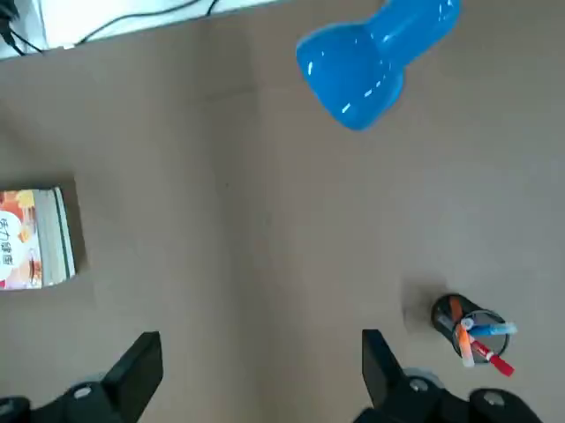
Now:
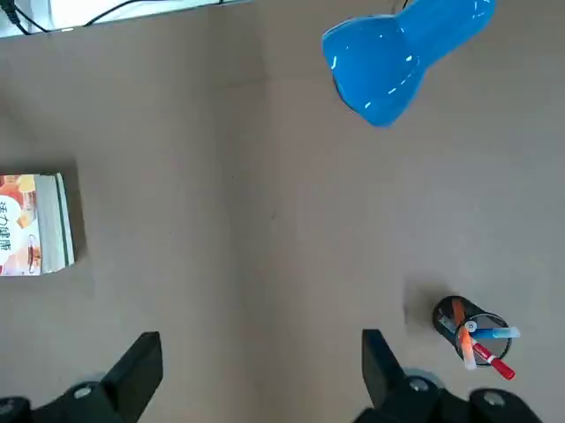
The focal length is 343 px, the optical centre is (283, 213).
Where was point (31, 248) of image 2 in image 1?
[32, 261]
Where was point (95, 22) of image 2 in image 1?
[88, 39]
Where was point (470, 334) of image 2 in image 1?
[468, 331]
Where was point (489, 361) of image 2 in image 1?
[487, 358]
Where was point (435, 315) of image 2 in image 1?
[434, 314]
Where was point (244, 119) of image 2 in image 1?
[235, 127]
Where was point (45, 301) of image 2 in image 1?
[48, 314]
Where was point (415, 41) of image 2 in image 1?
[386, 45]
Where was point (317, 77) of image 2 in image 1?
[305, 82]
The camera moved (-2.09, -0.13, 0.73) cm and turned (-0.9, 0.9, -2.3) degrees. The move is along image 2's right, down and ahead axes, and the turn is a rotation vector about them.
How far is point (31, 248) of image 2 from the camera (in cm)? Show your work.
Same point in image 1: (32, 261)
Lens distortion: small
Corrected for the turn = (32, 261) rotated by (0.9, -0.9, 2.3) degrees = (22, 246)
Shift in x = 22 - 31 = -9 px, too small to triangulate
Depth ≈ 57.6 cm
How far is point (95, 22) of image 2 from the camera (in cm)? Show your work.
Same point in image 1: (88, 39)
Lens distortion: small
Corrected for the turn = (88, 39) rotated by (0.9, -0.9, 2.3) degrees = (87, 23)
Shift in x = 87 - 95 = -8 px, too small to triangulate
Depth ≈ 60.0 cm
